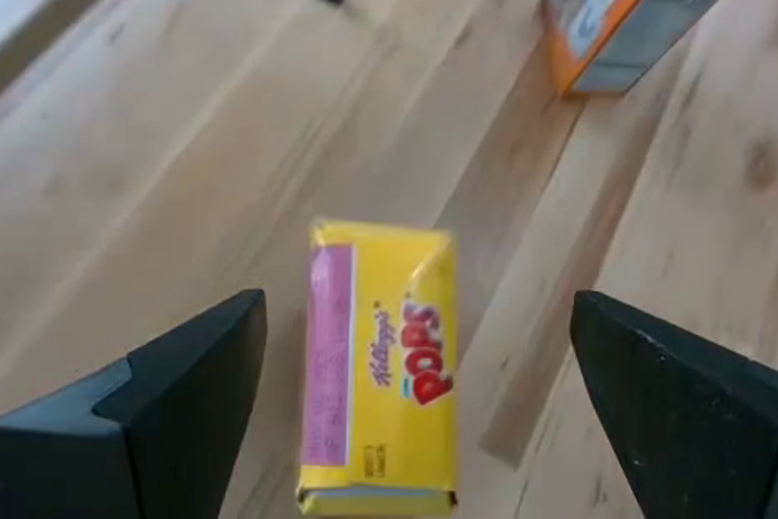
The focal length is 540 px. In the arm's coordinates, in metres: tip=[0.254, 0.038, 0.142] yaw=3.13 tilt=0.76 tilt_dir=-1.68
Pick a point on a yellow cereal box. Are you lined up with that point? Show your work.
Yellow cereal box: pixel (378, 404)
Going straight down, the gripper lands at: (406, 344)
Error right in the image ≈ -0.008 m
Error up in the image ≈ -0.015 m
Image right, in the arm's axes = (cos(yaw), sin(yaw)) = (cos(3.13), sin(3.13)) = (-1.000, 0.012)
Image up, in the arm's axes = (-sin(yaw), cos(yaw)) = (-0.012, -1.000)
Move = error right × image right + error up × image up = -0.008 × (-1.000, 0.012) + (-0.015) × (-0.012, -1.000) = (0.008, 0.015) m
Target = tip + move = (0.254, 0.038) + (0.008, 0.015) = (0.262, 0.053) m
Length of the move = √(0.008² + 0.015²) = 0.017 m
Lined up (within 0.02 m)? 0.017 < 0.02, so yes
